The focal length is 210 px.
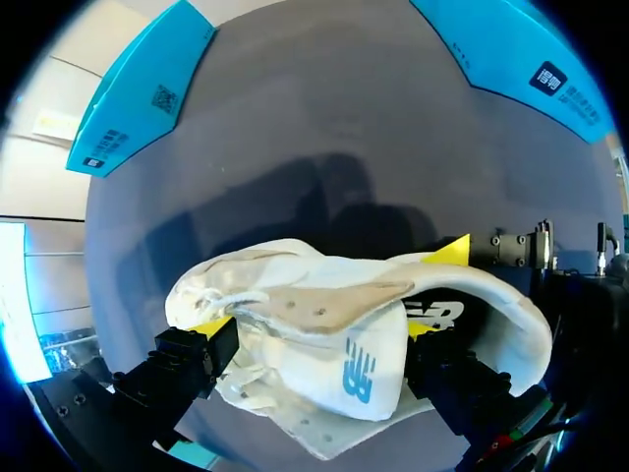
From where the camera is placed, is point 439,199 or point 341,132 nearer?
point 439,199

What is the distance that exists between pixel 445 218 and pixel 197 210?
25.6cm

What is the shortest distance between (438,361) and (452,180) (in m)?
0.16

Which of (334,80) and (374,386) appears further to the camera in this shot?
(334,80)

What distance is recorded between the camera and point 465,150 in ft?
0.47

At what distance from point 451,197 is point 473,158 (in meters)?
0.05

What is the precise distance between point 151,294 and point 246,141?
0.26m

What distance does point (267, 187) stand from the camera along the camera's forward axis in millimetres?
190

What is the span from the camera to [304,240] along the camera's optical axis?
7.15 inches

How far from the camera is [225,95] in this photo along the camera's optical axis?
210mm

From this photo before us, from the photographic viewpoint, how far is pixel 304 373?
0.08 metres

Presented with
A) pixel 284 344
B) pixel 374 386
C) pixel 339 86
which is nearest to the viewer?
pixel 374 386

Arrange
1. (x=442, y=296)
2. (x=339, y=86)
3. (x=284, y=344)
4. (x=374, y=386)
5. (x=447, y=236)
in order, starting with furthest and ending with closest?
(x=339, y=86)
(x=447, y=236)
(x=442, y=296)
(x=284, y=344)
(x=374, y=386)

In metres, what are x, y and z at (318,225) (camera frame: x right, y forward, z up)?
(0.005, 0.179, 0.013)

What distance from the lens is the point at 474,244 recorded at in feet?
0.47

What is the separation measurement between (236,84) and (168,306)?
0.909ft

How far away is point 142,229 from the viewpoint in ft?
0.80

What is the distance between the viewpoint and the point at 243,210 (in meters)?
0.20

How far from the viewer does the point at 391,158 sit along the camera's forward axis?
0.535 ft

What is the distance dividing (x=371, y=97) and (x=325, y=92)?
0.05 m

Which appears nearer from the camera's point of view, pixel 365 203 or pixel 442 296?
pixel 442 296

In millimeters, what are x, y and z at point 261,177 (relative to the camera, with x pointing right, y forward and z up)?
(-50, 192, 62)

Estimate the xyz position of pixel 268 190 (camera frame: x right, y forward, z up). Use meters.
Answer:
(-0.042, 0.190, 0.048)
